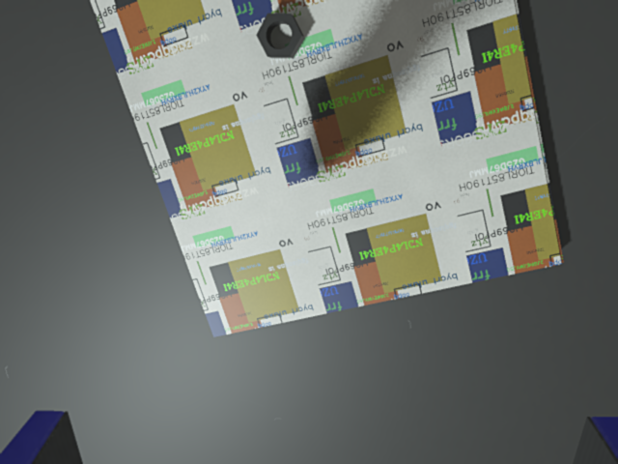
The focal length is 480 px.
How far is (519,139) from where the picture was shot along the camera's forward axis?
0.512 ft

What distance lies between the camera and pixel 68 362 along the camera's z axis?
8.58 inches

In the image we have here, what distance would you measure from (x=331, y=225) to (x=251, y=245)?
0.102 feet

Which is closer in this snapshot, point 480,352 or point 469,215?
point 469,215

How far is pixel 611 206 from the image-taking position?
0.546 ft

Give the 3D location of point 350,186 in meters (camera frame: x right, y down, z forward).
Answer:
(0.014, -0.016, 0.168)

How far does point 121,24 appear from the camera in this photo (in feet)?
0.540

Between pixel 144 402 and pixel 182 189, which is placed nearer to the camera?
pixel 182 189

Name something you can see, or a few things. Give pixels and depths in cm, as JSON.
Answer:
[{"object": "book", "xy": [337, 148], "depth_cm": 16.5}, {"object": "nut", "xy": [266, 33], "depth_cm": 15.3}]

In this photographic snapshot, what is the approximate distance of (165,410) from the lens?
0.217 metres

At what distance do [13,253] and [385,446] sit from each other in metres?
0.179

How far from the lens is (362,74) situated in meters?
0.158

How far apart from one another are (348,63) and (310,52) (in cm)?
1.3

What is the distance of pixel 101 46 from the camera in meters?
0.177

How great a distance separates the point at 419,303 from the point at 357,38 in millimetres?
99

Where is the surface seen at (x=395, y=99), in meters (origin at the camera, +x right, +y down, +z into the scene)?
(0.028, -0.044, 0.158)

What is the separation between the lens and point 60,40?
7.04 inches
